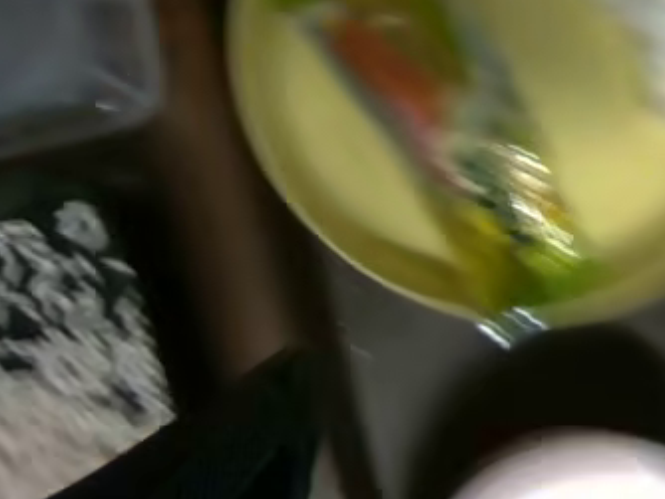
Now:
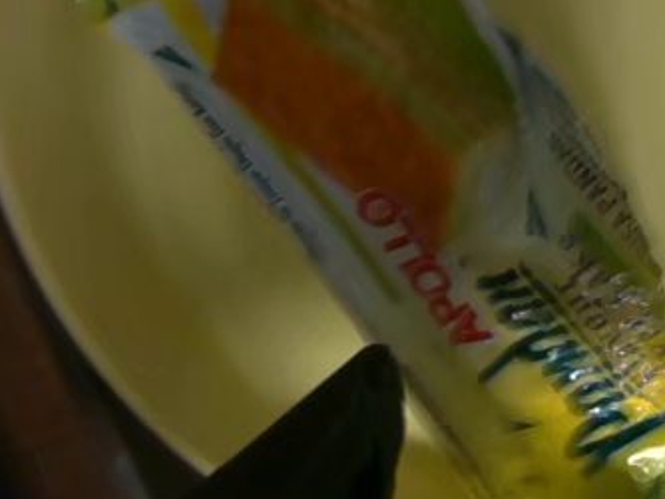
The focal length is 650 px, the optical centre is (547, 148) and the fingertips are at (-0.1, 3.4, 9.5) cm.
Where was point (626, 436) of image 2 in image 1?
[529, 250]
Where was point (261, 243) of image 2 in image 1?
[350, 134]
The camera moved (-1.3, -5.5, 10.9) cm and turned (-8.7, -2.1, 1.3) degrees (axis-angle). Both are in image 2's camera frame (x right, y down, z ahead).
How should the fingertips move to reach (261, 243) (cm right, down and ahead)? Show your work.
In image 1: (350, 134)
Lens distortion: small
Corrected for the turn = (350, 134) rotated by (8.7, 2.1, -1.3) degrees = (372, 39)
Shift in y = 39 - 243 = -204 px
Pixels from centre = 39 - 148 = -109 px
Depth = (focal length * move down - pixels from centre * move ahead) / shift = (650 * (-5.5) - (-109) * 10.9) / (-204) = (-3575 - (-1188.1)) / (-204) = -2386.9 / (-204) = 11.7 cm
Right of the camera = (x - centre x) * depth / focal length = (261 - 547) * 11.7 / 650 = -5.1 cm
Down from the camera = (y - centre y) * depth / focal length = (243 - 148) * 11.7 / 650 = 1.7 cm
Offset = (right, down, depth) - fingertips = (-5.1, 1.7, 11.7) - (-0.1, 3.4, 9.5) = (-5.0, -1.7, 2.2) cm
Would closing now pinch that exact spot? no
